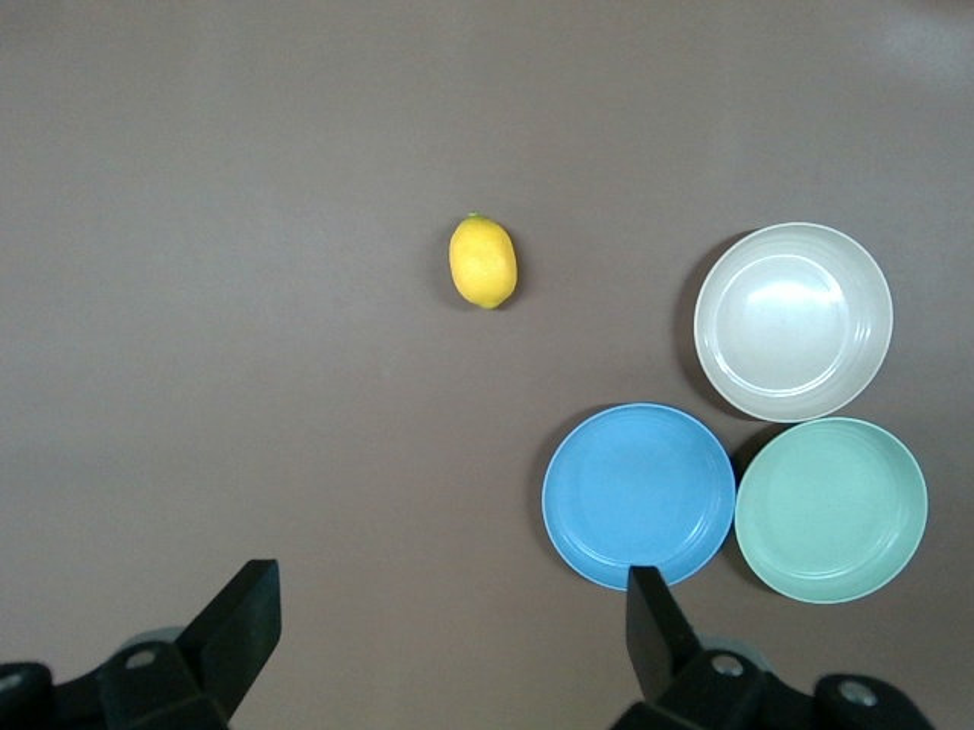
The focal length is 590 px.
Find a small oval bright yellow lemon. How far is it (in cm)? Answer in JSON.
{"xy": [481, 250], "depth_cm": 54.2}
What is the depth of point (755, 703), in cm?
9.6
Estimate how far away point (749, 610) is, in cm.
63.4
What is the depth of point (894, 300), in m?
0.60
